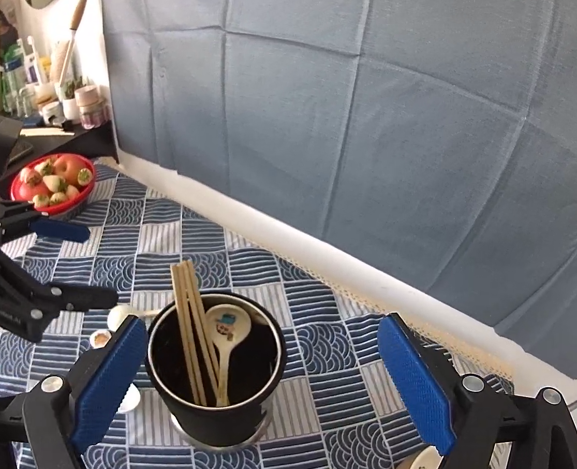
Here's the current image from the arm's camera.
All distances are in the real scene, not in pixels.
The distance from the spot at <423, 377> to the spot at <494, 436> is 1.2 in.
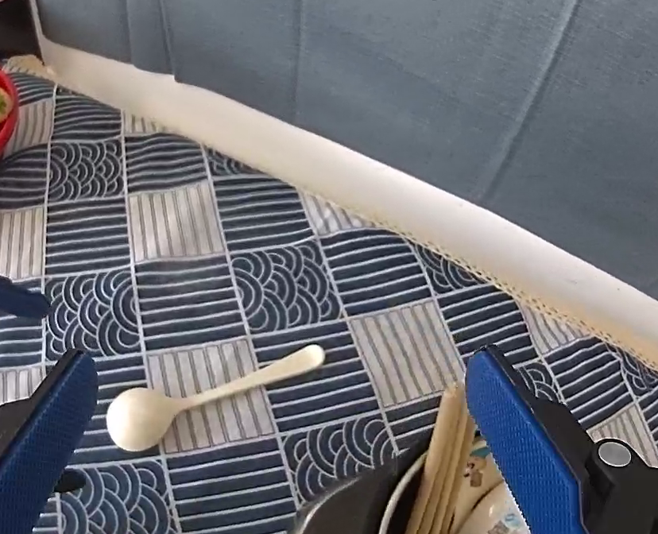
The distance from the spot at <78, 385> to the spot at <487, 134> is 14.3 in.
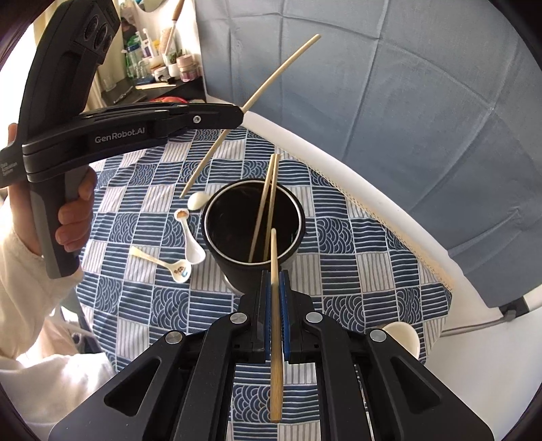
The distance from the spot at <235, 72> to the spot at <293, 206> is 20.2 in.
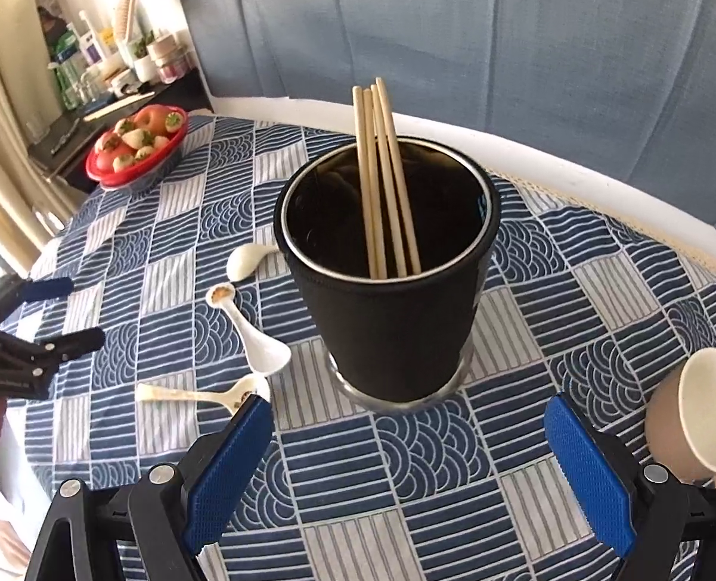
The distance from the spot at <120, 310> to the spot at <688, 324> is 24.2 in.
